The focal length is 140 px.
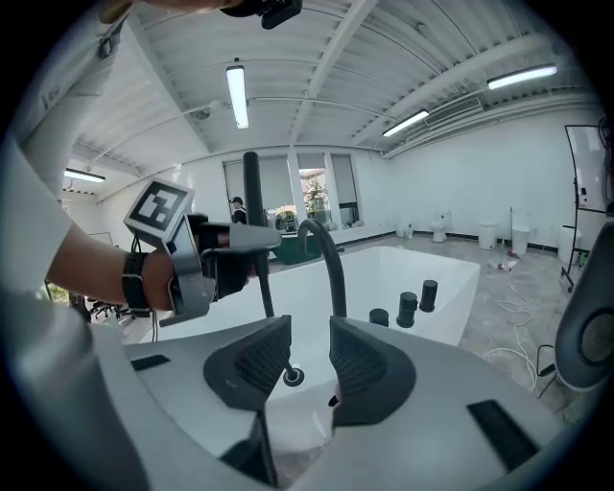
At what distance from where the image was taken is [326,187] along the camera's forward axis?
366.9cm

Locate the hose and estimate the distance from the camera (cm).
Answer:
(269, 308), 21.0 cm

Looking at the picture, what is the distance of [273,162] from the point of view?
3.196m

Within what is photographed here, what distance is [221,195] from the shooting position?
282.1cm

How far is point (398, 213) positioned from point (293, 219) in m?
3.278

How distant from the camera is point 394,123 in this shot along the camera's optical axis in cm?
229.2

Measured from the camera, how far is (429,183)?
2.930 m

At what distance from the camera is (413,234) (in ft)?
12.091

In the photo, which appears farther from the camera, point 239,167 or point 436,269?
point 239,167

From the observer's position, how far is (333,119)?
7.861ft

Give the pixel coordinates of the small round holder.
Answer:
(294, 377)

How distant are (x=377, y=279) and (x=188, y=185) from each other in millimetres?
3917

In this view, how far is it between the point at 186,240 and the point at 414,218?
4.761m

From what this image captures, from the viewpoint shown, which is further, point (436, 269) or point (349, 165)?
point (349, 165)

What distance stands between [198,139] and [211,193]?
1.178m

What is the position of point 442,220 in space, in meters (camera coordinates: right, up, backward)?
(3.091, 0.637, -2.666)

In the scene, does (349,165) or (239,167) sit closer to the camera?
(239,167)

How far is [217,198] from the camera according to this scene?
280.6 cm

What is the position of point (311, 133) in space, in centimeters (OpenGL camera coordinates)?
(1.8, 263.3, -285.5)
